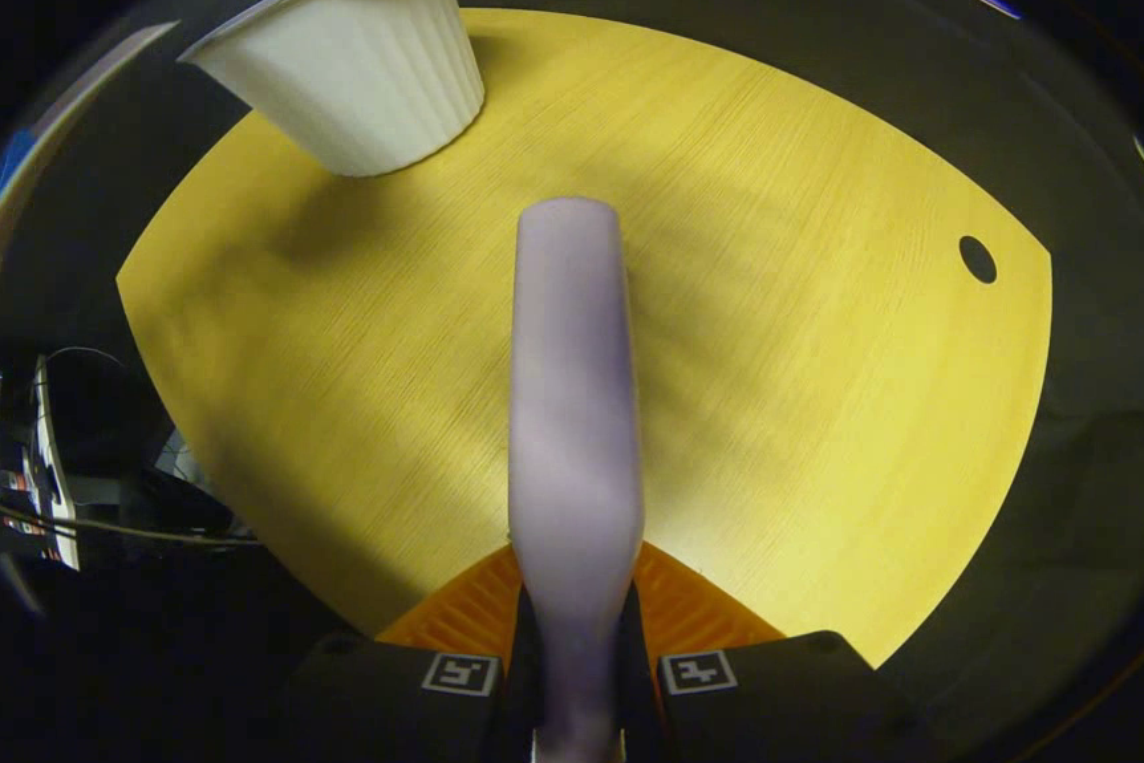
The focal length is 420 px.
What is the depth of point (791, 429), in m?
0.194
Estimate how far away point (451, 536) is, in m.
0.206
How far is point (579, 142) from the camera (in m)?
0.218
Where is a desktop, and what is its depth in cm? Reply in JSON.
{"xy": [804, 394], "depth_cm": 19.5}
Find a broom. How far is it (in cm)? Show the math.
Location: (572, 421)
Edges: (510, 521), (643, 521)
Apparent size = 643 − 510 = 133 px
Physical size ≈ 3.2 cm
Depth = focal length × physical size ÷ apparent size = 420 × 3.2 ÷ 133 = 10.1 cm
